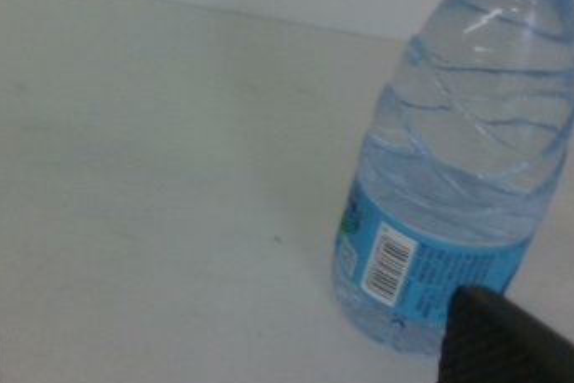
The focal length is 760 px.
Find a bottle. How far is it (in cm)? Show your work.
Pixel: (466, 141)
Edges: (384, 89), (564, 156)
Size in pixels = sqrt((564 - 384)^2 + (156 - 89)^2) = 192 px
Real size ≈ 5.7 cm
Depth = focal length * real size / size in pixels = 760 * 5.7 / 192 = 22.6 cm
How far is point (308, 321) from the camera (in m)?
0.295
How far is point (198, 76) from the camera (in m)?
0.449
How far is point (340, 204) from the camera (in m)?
0.359
